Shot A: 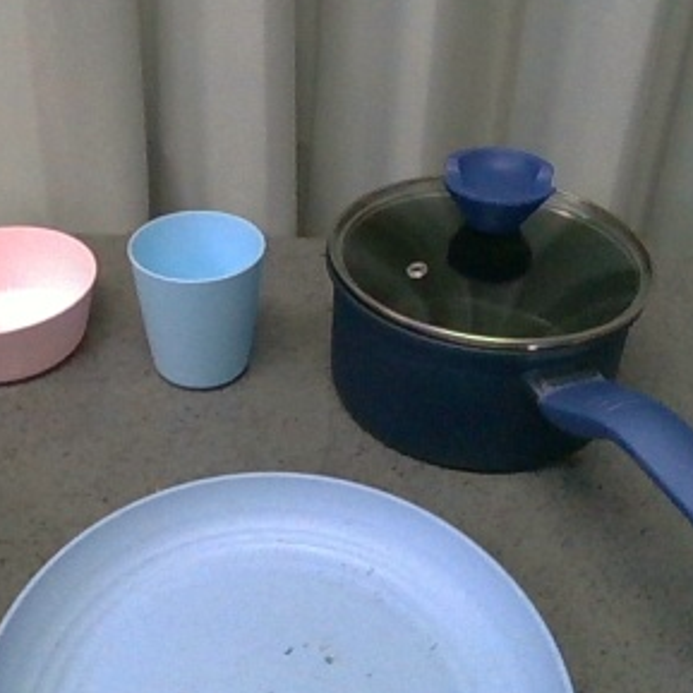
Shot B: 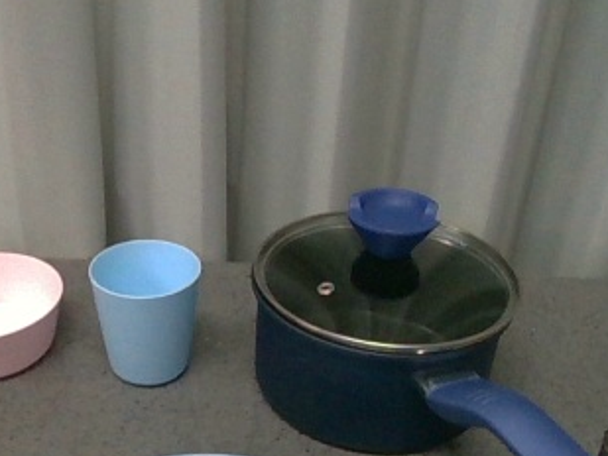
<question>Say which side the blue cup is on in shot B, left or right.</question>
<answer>Left.</answer>
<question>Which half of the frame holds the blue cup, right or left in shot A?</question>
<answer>Left.</answer>
